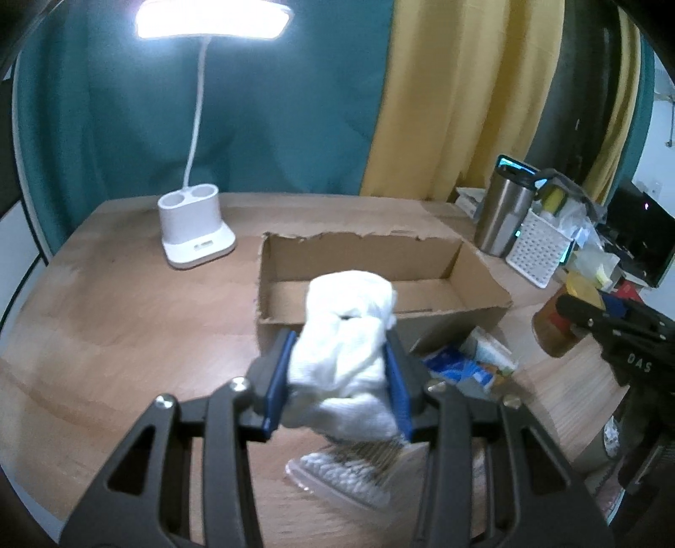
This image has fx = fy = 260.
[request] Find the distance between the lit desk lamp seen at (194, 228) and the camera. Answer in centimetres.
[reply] 32.2 centimetres
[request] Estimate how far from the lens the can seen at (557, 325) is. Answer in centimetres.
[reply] 15.1 centimetres
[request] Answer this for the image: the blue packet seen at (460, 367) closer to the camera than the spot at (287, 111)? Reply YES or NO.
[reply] YES
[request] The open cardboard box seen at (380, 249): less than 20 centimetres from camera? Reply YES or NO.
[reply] NO
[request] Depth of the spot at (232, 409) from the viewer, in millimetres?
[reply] 67 millimetres
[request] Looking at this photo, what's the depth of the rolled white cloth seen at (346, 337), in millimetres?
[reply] 108 millimetres
